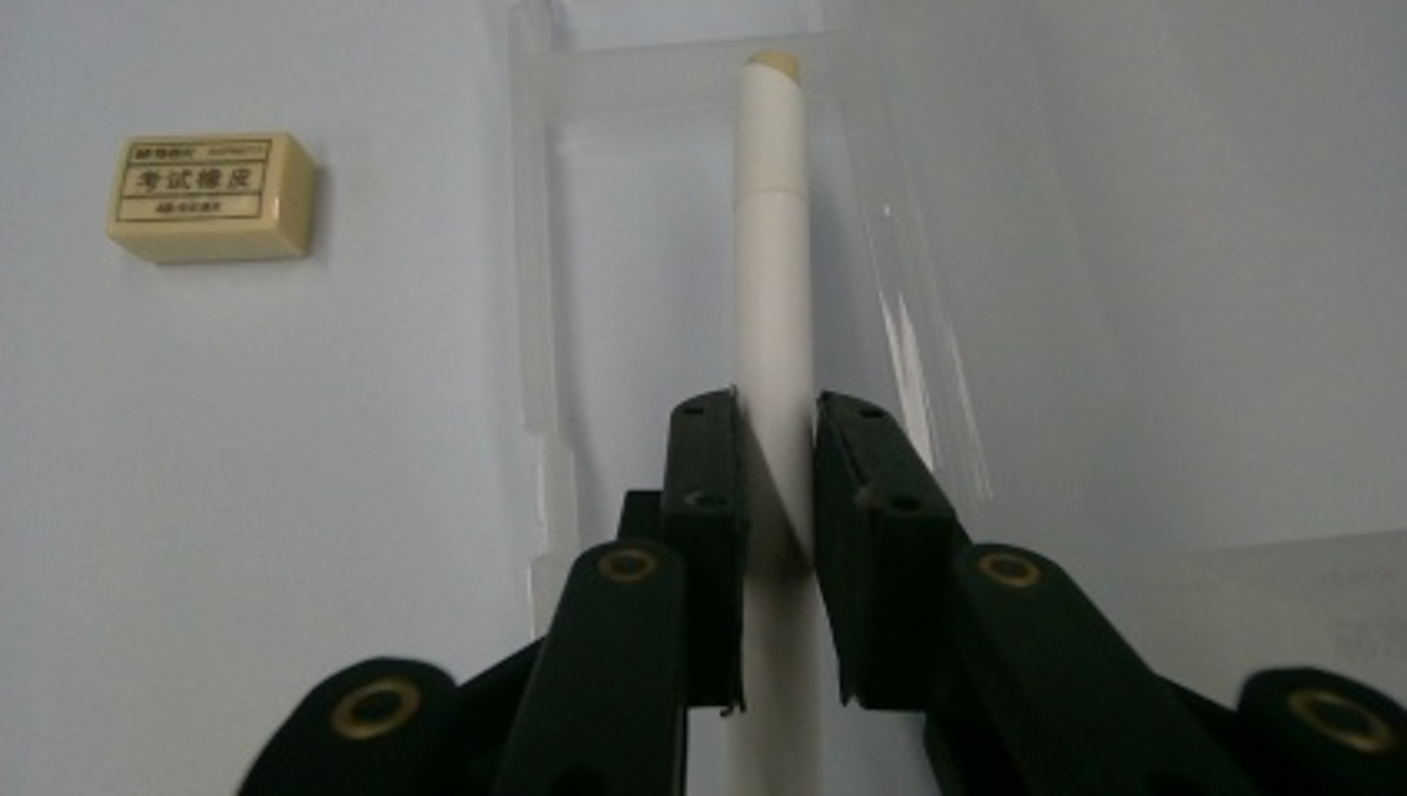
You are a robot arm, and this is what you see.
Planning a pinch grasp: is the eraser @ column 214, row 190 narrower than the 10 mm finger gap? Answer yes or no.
no
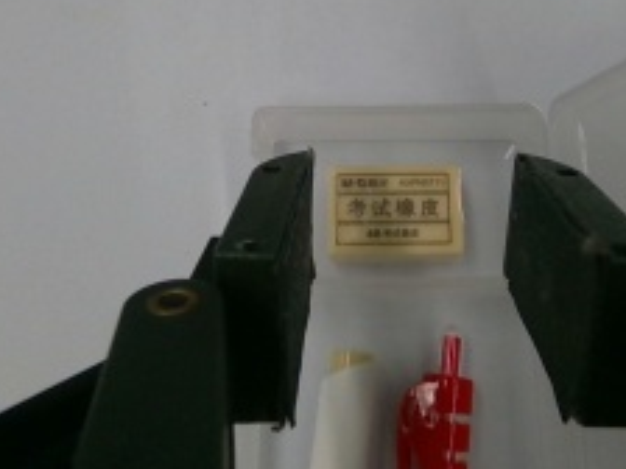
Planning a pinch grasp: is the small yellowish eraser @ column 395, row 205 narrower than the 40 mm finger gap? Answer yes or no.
yes
